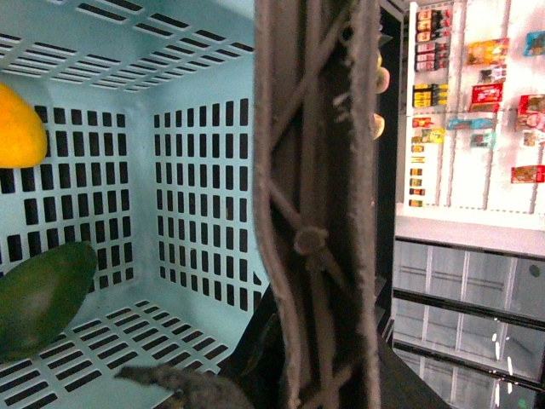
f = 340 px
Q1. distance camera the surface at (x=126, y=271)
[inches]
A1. Roughly 13.9in from the viewpoint.

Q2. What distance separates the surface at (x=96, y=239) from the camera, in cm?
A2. Somewhere near 32.3cm.

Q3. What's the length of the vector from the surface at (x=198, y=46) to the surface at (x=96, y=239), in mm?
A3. I'd say 208mm.

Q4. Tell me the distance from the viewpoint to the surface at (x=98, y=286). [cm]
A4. Roughly 32.7cm.

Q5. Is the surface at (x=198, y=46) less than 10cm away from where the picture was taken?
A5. no

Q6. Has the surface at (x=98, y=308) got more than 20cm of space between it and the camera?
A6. yes

